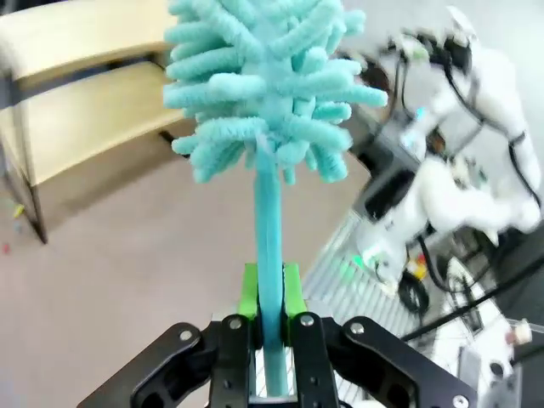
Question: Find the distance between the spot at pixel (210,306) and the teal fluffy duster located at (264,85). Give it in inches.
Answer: about 20.4 inches

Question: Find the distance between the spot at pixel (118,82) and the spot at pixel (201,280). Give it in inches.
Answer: about 17.3 inches

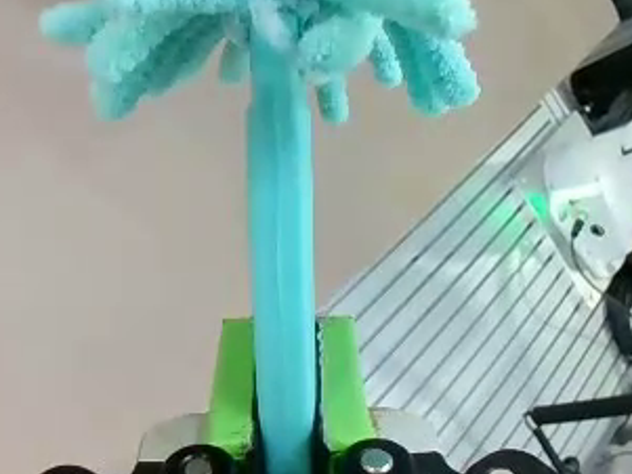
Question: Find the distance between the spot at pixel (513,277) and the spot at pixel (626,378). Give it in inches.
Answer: about 11.9 inches

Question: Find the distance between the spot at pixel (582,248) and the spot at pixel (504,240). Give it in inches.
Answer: about 6.0 inches

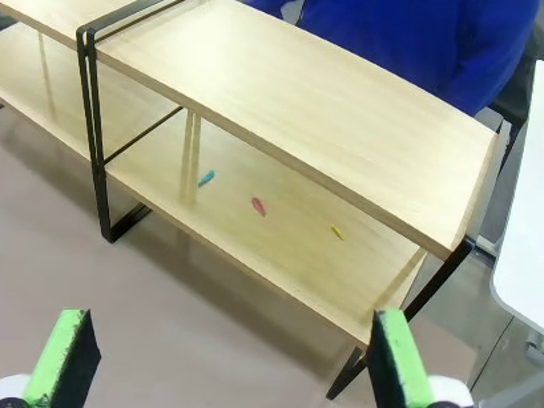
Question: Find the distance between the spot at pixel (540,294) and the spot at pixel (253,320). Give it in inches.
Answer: about 21.7 inches

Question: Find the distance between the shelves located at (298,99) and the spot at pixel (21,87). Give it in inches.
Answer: about 18.5 inches

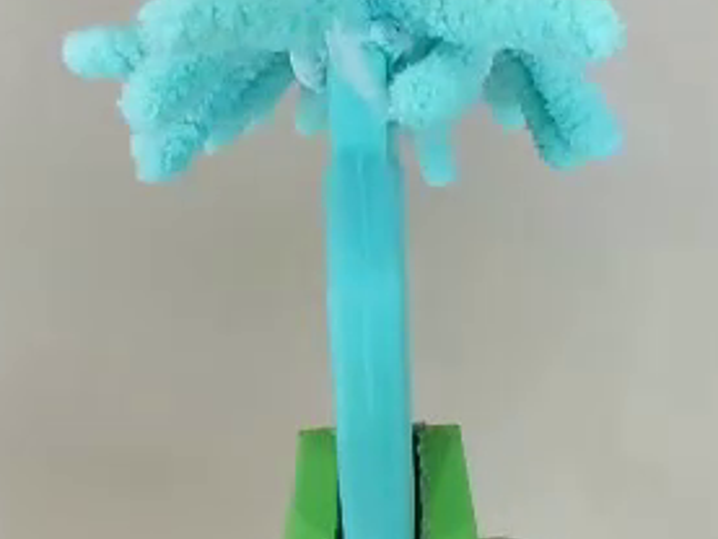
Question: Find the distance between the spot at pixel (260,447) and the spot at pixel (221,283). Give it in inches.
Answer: about 2.8 inches

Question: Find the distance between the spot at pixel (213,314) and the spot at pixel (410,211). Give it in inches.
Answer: about 3.5 inches

